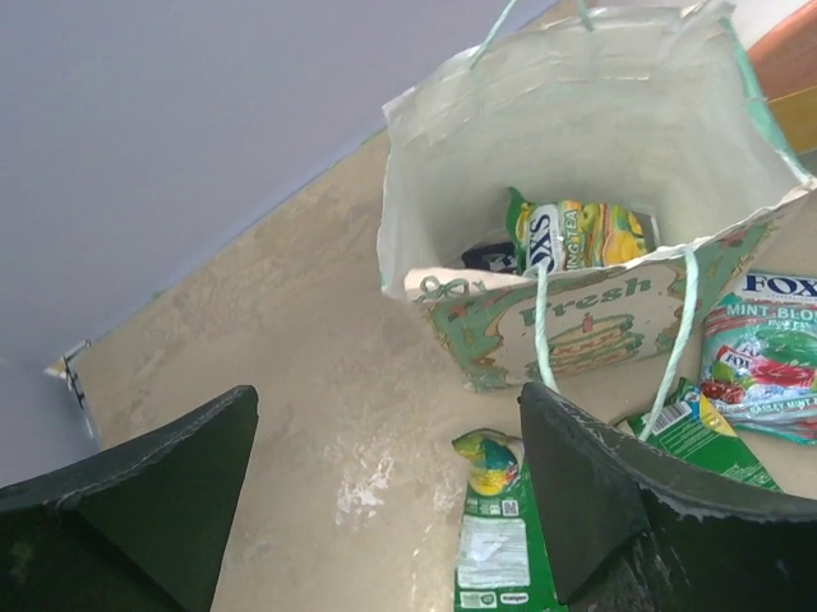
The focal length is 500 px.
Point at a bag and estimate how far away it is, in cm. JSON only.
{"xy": [640, 114], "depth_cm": 34.5}
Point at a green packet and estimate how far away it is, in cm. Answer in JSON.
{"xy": [503, 566], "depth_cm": 39.6}
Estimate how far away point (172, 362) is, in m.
0.571
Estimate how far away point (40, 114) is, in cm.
42.0
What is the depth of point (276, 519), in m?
0.479
